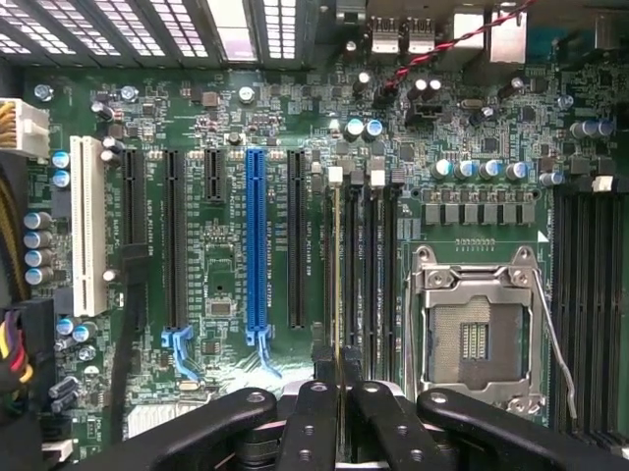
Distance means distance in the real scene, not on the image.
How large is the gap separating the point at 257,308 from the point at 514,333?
138 millimetres

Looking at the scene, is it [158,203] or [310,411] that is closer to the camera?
[310,411]

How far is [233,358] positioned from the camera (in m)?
0.20

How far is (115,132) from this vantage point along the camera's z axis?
0.630 feet

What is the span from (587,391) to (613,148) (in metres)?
0.13

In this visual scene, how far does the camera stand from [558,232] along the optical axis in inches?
8.19

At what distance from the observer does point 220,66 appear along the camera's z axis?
0.635 ft

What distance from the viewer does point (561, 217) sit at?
0.20 m

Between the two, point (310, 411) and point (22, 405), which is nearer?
point (310, 411)

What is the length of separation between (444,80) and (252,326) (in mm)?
162

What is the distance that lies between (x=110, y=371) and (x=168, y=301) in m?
0.05

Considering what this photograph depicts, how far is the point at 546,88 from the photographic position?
0.21 m

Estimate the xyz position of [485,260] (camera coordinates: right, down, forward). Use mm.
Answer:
(92, 11, 207)

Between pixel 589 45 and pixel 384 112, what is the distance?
103 millimetres

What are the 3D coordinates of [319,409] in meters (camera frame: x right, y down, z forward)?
(0.002, 0.042, 0.096)

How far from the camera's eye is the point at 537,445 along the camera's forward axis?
8.1 centimetres

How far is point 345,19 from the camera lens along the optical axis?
175 mm

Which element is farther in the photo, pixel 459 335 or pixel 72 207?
pixel 459 335

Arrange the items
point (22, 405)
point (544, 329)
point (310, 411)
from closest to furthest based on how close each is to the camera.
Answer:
point (310, 411), point (22, 405), point (544, 329)

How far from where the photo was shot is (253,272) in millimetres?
192

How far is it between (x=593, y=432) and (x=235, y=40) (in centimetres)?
27.2

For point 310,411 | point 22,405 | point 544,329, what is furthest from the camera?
point 544,329

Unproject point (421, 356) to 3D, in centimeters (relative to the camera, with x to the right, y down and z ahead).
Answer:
(5.7, 6.2, 20.5)
